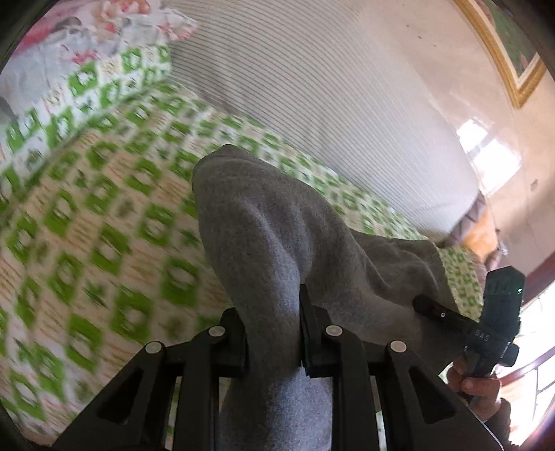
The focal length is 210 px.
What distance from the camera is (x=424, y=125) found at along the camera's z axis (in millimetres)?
383

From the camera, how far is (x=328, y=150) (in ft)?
1.46

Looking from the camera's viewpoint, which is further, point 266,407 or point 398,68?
point 398,68

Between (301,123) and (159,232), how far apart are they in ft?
1.15

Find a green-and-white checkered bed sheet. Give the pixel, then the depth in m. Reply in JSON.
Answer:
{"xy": [104, 243], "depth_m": 0.145}

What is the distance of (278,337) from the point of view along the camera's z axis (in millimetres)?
76

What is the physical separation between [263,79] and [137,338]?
0.43 metres

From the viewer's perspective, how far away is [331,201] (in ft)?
1.25

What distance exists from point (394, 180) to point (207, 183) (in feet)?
1.80

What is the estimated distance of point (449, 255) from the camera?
630 mm

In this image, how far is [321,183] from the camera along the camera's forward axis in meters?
0.39

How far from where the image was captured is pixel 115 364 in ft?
0.34

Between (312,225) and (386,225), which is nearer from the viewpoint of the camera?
(312,225)

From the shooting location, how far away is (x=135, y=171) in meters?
0.19

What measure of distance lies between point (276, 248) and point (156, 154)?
210 mm

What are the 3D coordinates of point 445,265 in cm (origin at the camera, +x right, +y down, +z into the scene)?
(62.8, 12.0, 60.0)

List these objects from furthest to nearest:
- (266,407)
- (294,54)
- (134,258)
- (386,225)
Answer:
(386,225) > (294,54) > (134,258) > (266,407)

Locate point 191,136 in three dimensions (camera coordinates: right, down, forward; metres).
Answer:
(-0.116, -0.134, 0.258)
